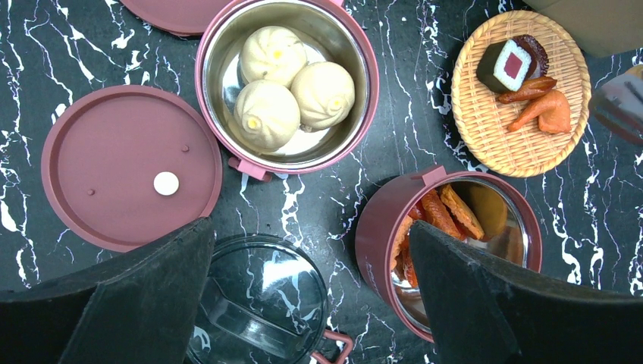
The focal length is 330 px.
[INFO] the maroon lid @ (130, 134) side relative to gripper (left/right): left
[INFO] the handle @ (331, 335) offset from gripper (L/R) (cm): right 2
[INFO] the woven plate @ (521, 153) side relative to gripper (left/right): right
[INFO] depth at the woven plate (cm): 36
[INFO] estimated depth of the handle @ (331, 335) (cm): 34
